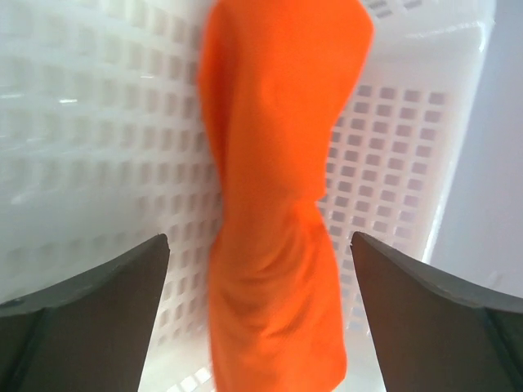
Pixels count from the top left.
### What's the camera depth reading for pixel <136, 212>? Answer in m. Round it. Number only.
0.16

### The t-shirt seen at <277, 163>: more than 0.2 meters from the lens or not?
No.

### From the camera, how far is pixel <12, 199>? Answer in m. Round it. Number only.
0.12

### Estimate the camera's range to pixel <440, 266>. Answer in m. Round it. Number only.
0.19

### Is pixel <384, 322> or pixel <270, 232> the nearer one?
pixel <384, 322>

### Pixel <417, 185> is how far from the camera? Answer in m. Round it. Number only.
0.19

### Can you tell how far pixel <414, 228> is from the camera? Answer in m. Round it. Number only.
0.19

